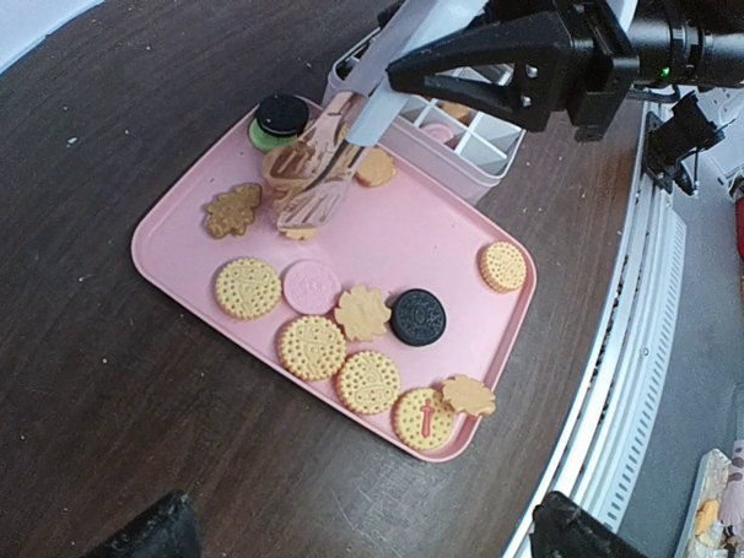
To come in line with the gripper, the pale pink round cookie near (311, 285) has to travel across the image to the right.
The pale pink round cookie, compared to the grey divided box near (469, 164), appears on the left side in the image.
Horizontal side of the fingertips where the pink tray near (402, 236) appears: right
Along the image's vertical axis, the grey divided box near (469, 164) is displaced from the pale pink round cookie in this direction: up.
